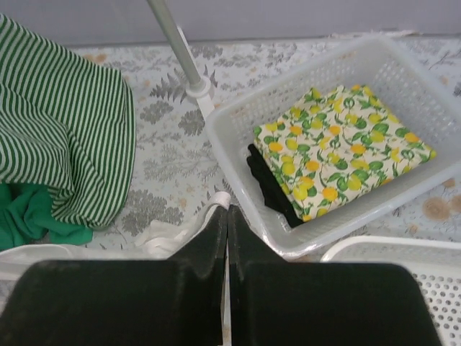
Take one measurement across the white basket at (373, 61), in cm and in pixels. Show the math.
True size ≈ 35.2 cm
Edges: (236, 195), (442, 87)
Size in pixels = √((442 - 236)² + (195 - 87)²) = 233 px
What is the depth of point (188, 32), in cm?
67.0
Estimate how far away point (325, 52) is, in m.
0.48
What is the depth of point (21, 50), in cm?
47.0
